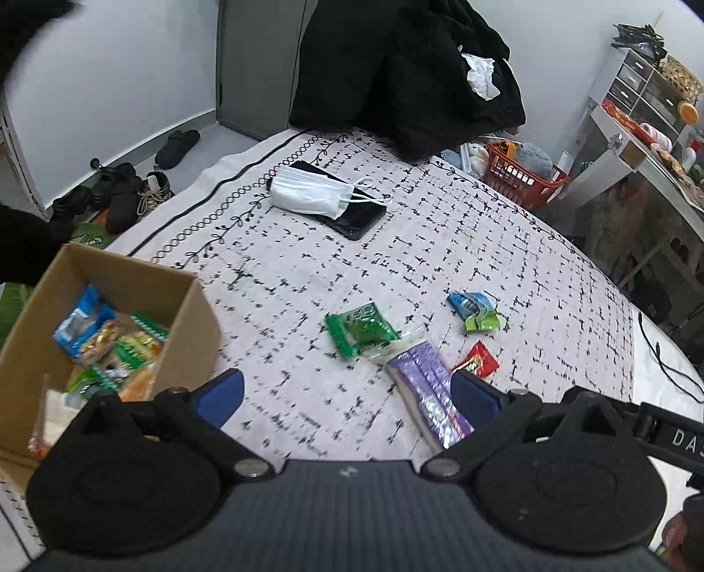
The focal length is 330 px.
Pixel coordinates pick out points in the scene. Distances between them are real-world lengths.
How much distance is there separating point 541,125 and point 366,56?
619 millimetres

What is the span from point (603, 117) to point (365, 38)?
50.5 cm

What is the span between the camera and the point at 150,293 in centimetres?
24.4

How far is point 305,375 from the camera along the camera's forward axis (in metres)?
0.289

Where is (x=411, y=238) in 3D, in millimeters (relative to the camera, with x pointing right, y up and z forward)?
(81, 69, 409)

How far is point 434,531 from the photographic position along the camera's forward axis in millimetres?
42

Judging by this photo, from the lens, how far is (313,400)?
0.912 ft

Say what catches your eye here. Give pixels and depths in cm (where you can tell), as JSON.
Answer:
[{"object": "white face mask", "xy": [310, 196], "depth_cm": 38.0}, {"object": "blue-and-green packet", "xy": [475, 310], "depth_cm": 33.1}, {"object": "black phone", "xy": [361, 216], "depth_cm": 40.8}, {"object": "red packet", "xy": [480, 361], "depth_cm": 30.2}, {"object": "cable", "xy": [661, 363]}, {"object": "green packet", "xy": [361, 328], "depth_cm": 29.9}]

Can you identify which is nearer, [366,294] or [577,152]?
[366,294]

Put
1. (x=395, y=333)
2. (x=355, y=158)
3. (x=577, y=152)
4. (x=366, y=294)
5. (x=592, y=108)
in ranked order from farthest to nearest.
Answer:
(x=577, y=152) → (x=592, y=108) → (x=355, y=158) → (x=366, y=294) → (x=395, y=333)

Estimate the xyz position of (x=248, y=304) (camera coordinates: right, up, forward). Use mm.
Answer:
(-99, -11, 319)

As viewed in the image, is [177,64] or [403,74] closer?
[403,74]

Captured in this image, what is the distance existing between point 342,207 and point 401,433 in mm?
269

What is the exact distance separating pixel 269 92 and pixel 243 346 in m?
1.242

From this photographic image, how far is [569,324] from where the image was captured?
0.366 meters

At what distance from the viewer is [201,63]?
1075 mm

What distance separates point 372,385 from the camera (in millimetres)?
294

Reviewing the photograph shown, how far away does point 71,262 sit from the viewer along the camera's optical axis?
8.71 inches
